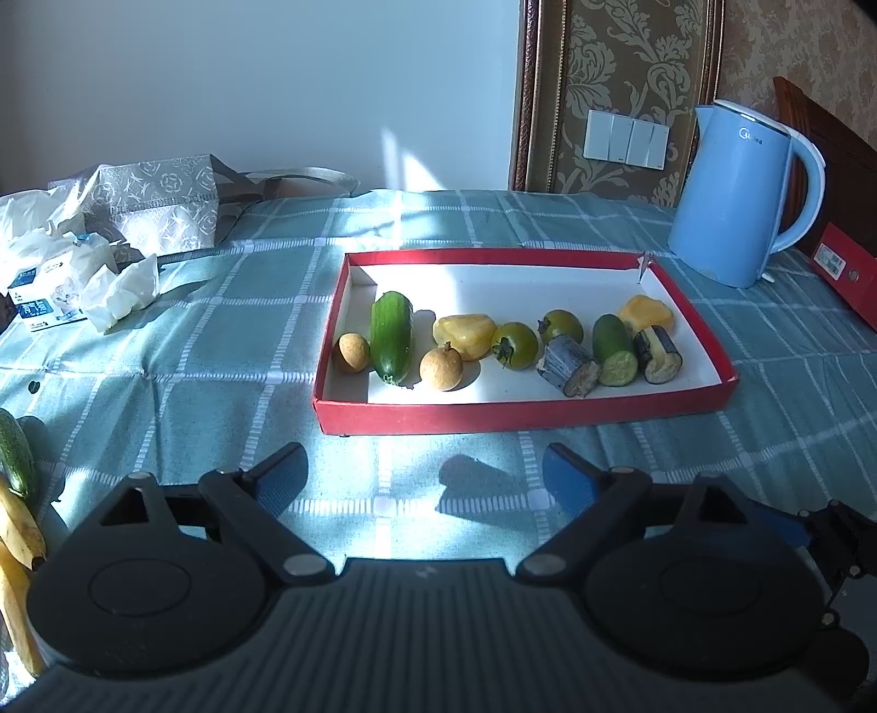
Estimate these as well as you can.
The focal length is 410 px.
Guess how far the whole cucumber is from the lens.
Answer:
Approx. 283 mm
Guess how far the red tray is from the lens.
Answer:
Approx. 248 mm
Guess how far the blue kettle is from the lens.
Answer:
Approx. 364 mm
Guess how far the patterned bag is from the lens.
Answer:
Approx. 408 mm
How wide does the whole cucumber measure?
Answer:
Approx. 31 mm
